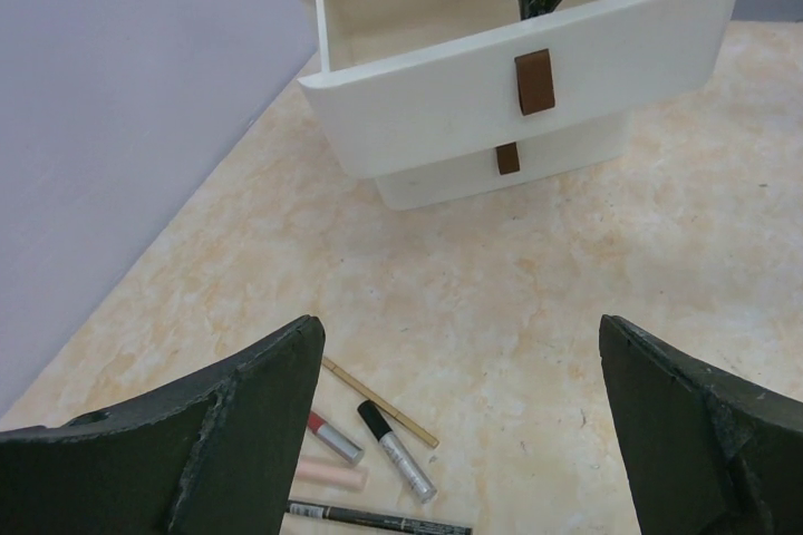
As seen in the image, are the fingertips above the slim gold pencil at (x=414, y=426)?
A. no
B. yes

B

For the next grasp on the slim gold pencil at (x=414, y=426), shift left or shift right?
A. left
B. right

A

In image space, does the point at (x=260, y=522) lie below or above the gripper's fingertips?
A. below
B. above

A

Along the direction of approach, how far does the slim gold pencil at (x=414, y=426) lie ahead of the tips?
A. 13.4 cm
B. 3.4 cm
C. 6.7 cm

C

